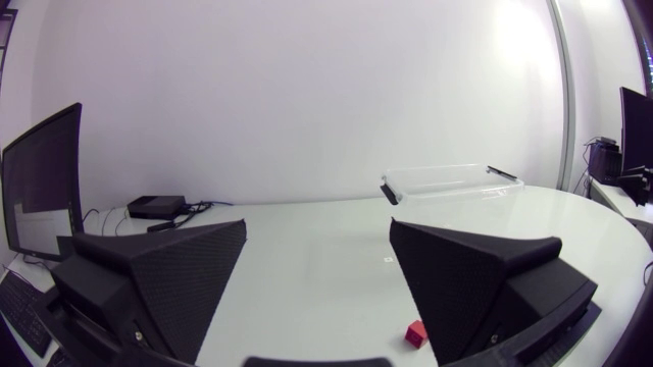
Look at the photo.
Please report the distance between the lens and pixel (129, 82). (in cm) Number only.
69.9

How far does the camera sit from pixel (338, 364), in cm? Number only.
22.2

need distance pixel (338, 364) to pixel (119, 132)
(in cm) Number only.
113.3

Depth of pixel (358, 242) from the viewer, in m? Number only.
0.538

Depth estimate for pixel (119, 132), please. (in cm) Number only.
75.0

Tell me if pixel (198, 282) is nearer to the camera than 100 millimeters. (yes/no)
Yes.

